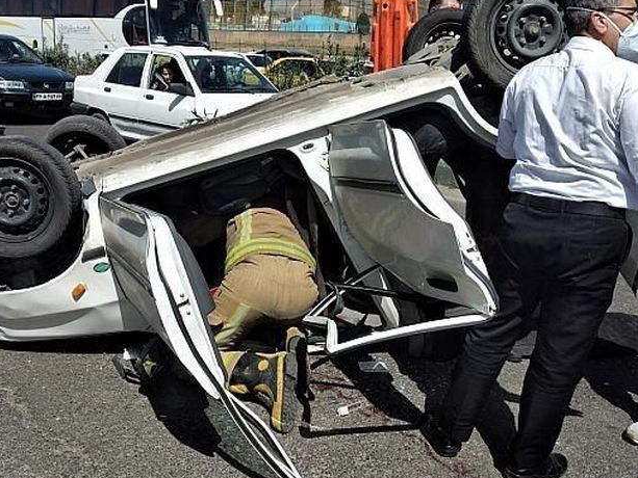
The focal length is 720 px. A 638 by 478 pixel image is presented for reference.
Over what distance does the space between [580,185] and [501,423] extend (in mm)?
1231

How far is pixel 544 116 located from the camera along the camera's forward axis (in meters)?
2.53

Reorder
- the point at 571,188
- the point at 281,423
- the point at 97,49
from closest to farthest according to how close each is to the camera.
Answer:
the point at 571,188
the point at 281,423
the point at 97,49

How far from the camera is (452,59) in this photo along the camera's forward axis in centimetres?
367

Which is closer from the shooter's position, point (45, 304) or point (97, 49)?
point (45, 304)

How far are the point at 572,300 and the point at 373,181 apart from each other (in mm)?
879

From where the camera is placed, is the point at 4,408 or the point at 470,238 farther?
the point at 4,408

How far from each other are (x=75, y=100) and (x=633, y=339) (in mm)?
8623

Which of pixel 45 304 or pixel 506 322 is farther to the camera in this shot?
pixel 45 304

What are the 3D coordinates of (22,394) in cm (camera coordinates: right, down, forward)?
(-131, 69, 316)

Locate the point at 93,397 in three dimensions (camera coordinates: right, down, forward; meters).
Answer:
(-1.00, 0.71, 3.18)

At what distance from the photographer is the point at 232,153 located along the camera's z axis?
309cm

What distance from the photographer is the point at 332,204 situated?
324 cm

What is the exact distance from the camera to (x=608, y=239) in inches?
97.8

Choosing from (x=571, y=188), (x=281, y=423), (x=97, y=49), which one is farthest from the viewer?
(x=97, y=49)

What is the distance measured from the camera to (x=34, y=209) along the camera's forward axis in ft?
10.3

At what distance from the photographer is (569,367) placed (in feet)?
8.59

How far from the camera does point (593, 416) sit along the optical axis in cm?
333

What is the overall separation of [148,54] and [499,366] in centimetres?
828

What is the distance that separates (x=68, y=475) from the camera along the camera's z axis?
2644mm

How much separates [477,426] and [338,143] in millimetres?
1364

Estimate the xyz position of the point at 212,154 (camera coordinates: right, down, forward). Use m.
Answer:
(-0.46, -0.37, 3.09)

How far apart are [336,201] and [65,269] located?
1.32 meters
